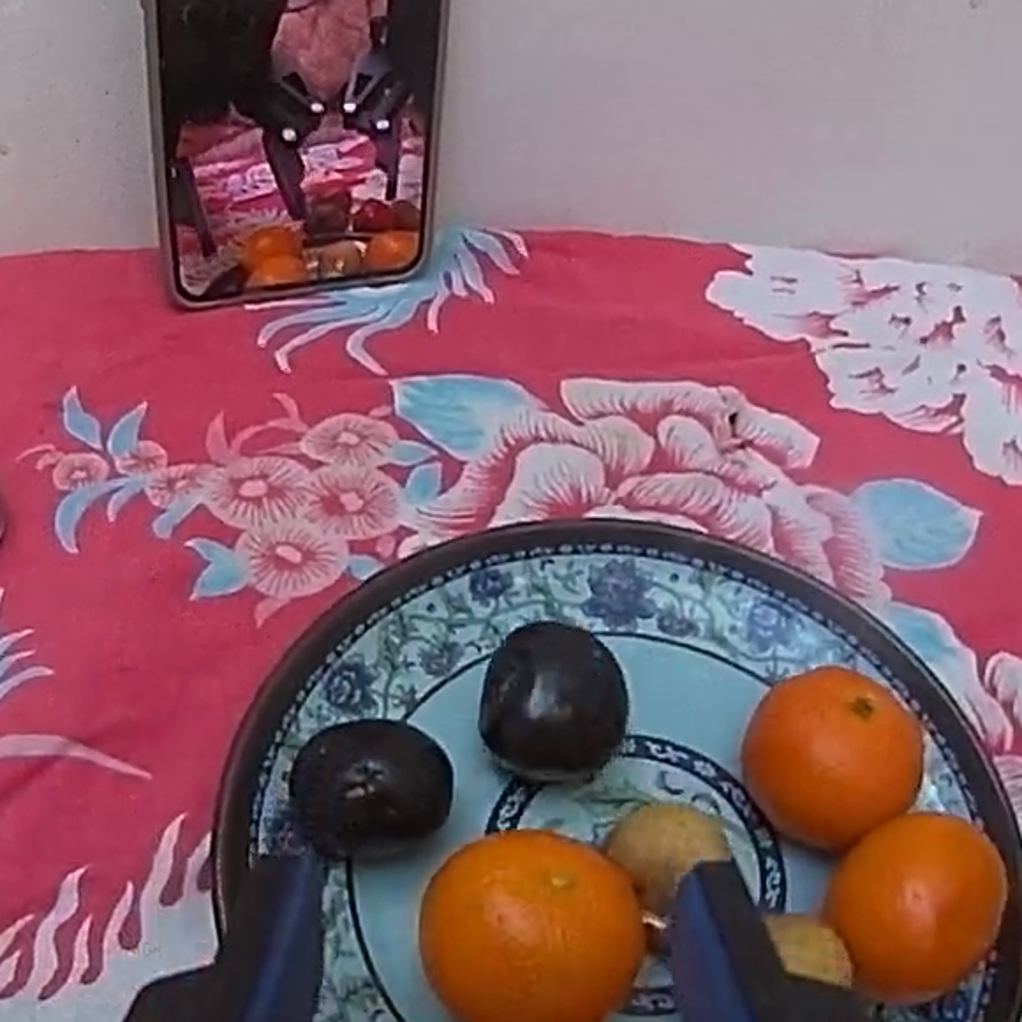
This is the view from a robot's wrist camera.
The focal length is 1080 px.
- Panning which way, right or left, would be a mistake if you want the blue-patterned plate at pixel (705, 619) centred in the shot?
- left
- Would you be wrong to say the blue-patterned plate at pixel (705, 619) is in neither the centre nor the right of the picture?
- yes
